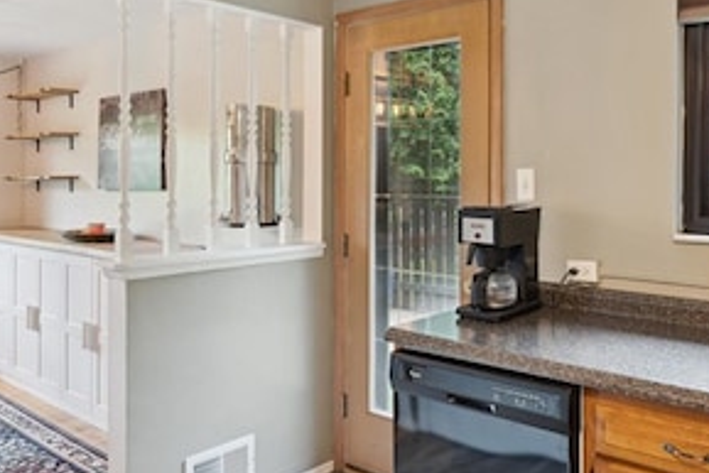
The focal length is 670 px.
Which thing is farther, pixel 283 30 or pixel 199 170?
pixel 199 170

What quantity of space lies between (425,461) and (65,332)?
3.06 meters

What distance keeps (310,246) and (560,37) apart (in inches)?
58.4

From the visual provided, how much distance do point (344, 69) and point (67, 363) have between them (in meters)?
2.58

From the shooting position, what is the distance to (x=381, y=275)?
122 inches

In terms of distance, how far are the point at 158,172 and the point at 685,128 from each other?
127 inches

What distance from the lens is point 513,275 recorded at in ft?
7.56

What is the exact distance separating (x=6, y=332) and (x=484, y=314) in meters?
4.05

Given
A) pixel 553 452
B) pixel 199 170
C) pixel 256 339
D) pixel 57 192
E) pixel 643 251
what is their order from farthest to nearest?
pixel 57 192
pixel 199 170
pixel 256 339
pixel 643 251
pixel 553 452

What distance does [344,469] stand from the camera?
329 cm

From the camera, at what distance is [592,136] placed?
2.26m

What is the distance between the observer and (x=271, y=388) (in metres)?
3.08

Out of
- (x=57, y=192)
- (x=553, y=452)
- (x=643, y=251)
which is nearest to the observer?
(x=553, y=452)

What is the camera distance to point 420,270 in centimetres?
294

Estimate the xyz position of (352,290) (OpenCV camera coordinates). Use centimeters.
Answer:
(1, 24, 320)

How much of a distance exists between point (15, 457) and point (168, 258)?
5.71 ft

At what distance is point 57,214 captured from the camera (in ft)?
18.4

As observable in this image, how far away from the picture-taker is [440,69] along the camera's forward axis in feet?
9.13

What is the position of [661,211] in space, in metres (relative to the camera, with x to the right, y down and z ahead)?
(1.02, -0.08, 2.09)

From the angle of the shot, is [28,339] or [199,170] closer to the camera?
[199,170]

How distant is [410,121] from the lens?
115 inches

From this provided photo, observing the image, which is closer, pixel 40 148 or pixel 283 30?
pixel 283 30

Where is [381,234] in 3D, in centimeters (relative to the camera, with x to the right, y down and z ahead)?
(15, -2, 309)
